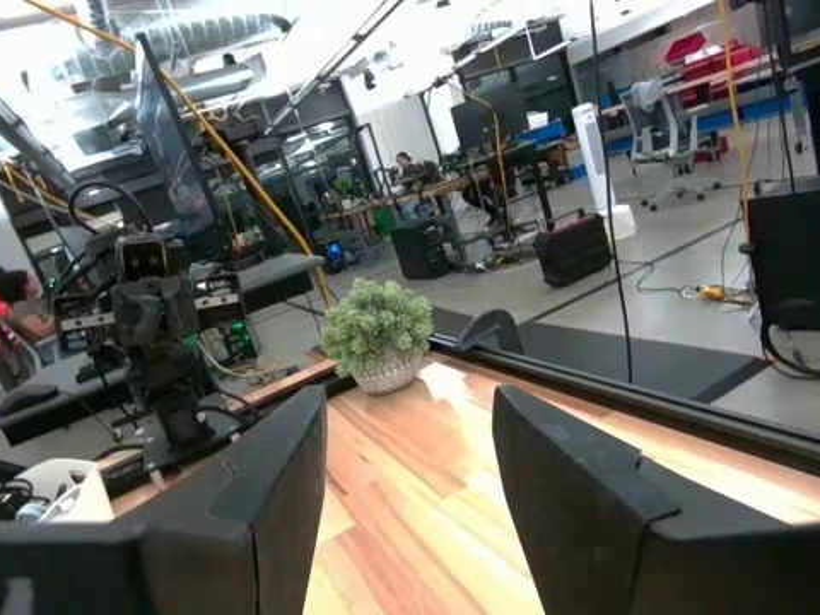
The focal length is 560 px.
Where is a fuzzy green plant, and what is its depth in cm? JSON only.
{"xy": [378, 332], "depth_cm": 66.6}
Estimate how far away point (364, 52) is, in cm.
504.5
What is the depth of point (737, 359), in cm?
202.5
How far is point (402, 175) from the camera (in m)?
5.25
